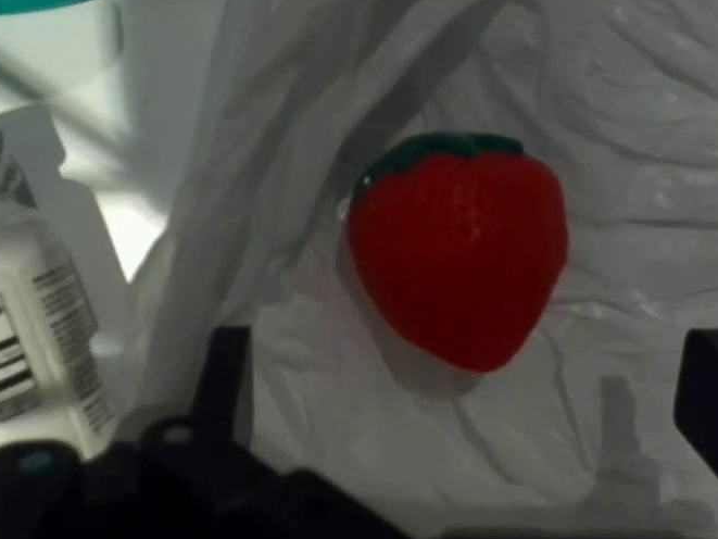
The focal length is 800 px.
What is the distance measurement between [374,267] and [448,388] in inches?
1.86

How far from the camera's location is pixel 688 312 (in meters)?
0.20

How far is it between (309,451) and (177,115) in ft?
0.28

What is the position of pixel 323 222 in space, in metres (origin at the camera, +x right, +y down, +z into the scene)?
(-0.009, -0.011, 0.188)

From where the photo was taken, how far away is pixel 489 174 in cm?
15.6

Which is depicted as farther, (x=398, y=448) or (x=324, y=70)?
(x=398, y=448)

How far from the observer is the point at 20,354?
14.5 centimetres

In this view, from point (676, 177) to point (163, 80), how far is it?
4.75 inches

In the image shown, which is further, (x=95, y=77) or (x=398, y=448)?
(x=398, y=448)

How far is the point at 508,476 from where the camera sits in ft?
0.67

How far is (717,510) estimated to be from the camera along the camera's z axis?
20.6 centimetres

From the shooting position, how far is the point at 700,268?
19.4 cm

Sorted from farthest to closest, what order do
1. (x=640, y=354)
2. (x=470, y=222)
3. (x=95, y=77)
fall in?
1. (x=640, y=354)
2. (x=95, y=77)
3. (x=470, y=222)

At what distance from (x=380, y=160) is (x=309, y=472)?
8.9 cm

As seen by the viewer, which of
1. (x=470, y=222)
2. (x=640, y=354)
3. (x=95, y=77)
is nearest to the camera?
(x=470, y=222)

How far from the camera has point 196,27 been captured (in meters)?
0.18

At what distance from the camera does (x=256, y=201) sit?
0.18 metres

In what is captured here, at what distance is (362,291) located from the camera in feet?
0.63

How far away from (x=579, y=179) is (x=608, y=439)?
66mm

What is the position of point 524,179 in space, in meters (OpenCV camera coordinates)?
(0.032, -0.018, 0.158)

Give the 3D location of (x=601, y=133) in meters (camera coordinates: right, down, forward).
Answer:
(0.055, -0.031, 0.183)

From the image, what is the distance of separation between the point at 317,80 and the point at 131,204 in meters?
0.05

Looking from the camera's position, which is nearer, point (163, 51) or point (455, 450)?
point (163, 51)
